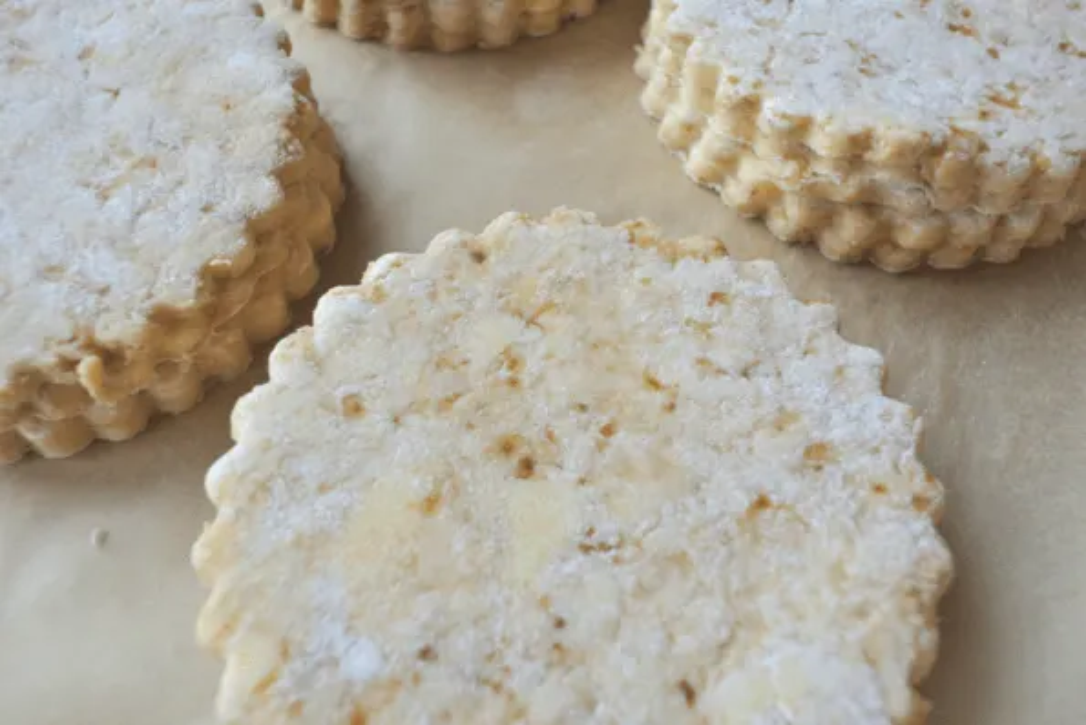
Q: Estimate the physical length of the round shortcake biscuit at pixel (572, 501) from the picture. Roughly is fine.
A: The longest visible dimension of the round shortcake biscuit at pixel (572, 501) is 7 cm.
